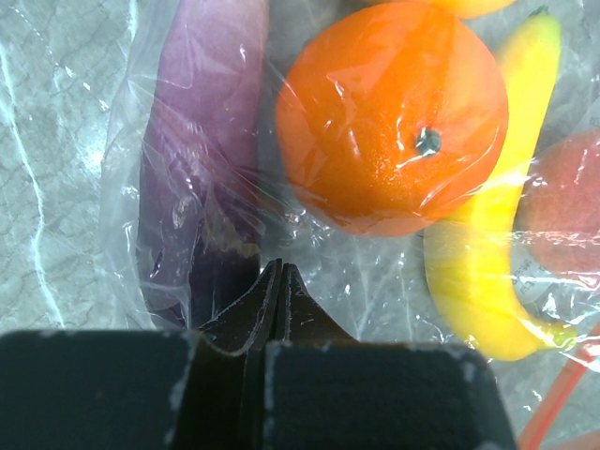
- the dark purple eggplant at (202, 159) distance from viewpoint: 15.0 cm.
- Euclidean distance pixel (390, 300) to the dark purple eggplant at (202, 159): 11.9 cm.
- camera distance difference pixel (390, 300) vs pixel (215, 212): 3.8 cm.
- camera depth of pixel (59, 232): 15.6 cm.
